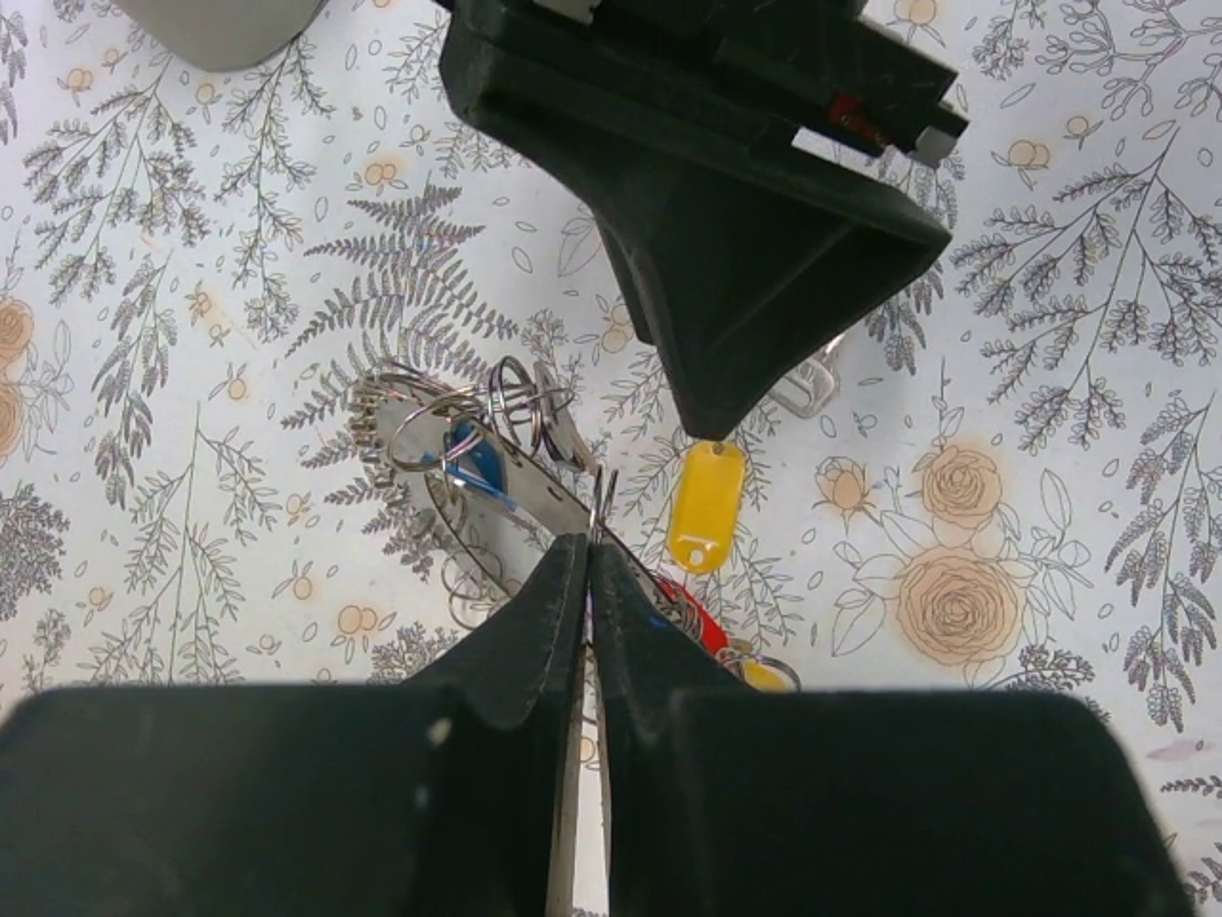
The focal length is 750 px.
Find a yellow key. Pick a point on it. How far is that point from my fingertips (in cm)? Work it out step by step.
Where the fingertips would meet: at (589, 556), depth ≈ 14.9 cm
Yellow key: at (701, 520), depth ≈ 26.8 cm
Ahead = object depth − fingertip depth = 26.8 − 14.9 = 11.9 cm
Right of the fingertips ≈ 3.9 cm
Down from the fingertips ≈ 0.2 cm
Straight-line distance = √(ahead² + right² + down²) = √(11.9² + 3.9² + 0.2²) = 12.5 cm
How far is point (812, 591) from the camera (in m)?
0.26
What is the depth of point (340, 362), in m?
0.30
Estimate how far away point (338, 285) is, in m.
0.31
